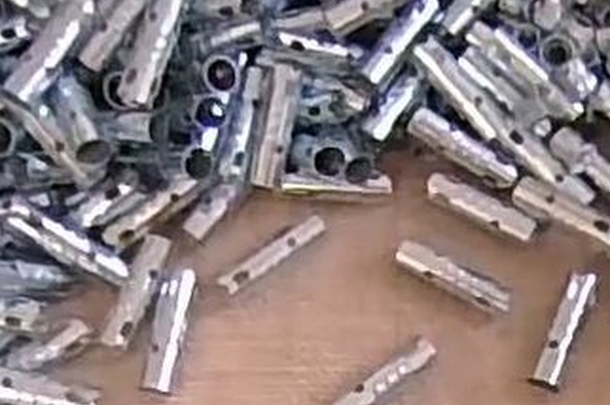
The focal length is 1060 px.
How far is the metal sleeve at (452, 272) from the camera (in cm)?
33.8
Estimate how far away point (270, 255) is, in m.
0.331
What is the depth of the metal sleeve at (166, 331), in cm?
32.9
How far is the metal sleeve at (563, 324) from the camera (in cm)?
33.2
